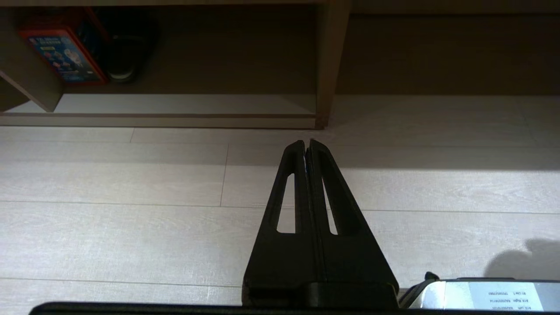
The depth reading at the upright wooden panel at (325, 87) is 0.711 meters.
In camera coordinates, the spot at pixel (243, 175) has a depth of 0.815 meters.
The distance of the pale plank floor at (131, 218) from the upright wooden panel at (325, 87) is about 0.620 meters.
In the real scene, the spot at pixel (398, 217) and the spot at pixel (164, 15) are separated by 1.017 meters, point to point.
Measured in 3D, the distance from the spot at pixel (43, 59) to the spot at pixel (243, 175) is 0.651 meters.
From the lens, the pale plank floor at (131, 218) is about 0.768 meters away.
